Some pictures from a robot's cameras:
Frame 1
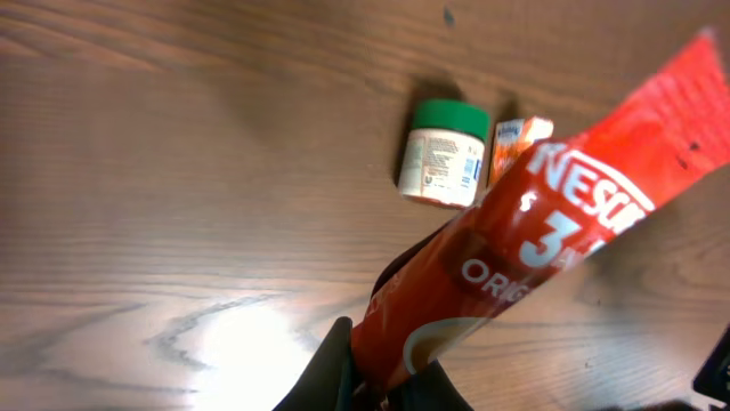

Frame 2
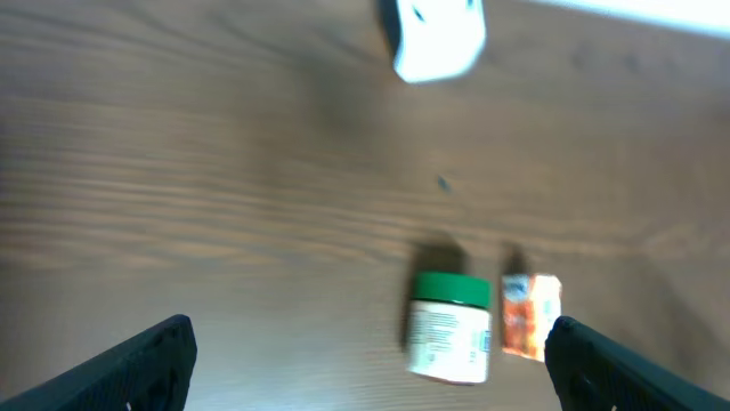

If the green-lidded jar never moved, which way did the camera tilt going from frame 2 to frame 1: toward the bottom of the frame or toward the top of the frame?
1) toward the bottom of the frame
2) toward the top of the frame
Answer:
1) toward the bottom of the frame
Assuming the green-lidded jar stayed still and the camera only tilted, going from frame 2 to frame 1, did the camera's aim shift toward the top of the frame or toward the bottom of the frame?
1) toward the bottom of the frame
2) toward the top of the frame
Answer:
1) toward the bottom of the frame
